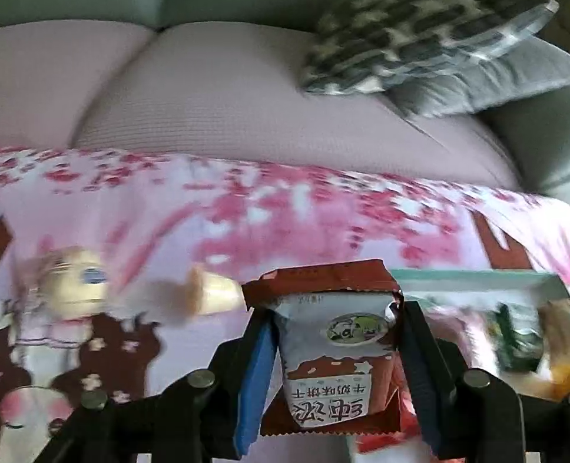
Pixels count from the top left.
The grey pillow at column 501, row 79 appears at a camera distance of 516 mm.
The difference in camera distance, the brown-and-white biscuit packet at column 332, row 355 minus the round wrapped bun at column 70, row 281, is -123 mm.
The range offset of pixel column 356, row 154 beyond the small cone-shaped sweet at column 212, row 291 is 205 mm.
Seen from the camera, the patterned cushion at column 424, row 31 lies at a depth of 458 mm.
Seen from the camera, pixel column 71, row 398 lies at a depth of 217 mm.
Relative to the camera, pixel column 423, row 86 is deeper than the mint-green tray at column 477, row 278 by 200 mm.
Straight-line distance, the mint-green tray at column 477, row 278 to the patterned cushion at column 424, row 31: 377 mm.
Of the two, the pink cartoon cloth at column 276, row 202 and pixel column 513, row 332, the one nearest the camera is pixel column 513, row 332.
